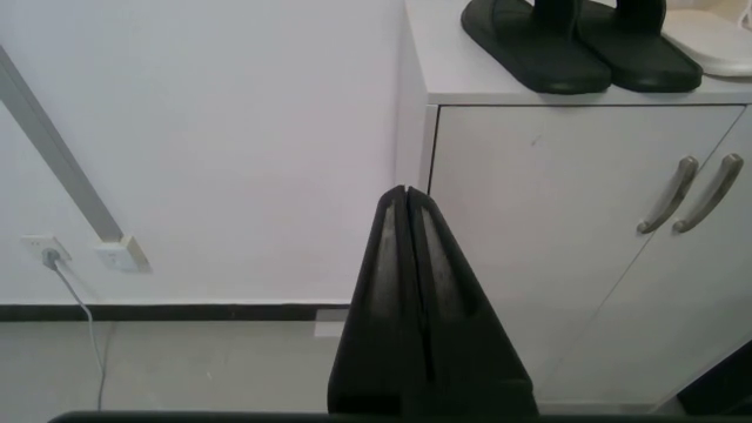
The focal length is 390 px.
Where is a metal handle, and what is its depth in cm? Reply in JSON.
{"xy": [732, 163], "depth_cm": 31.4}
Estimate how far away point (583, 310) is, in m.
0.471
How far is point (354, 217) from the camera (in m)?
0.709
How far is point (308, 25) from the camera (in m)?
0.496
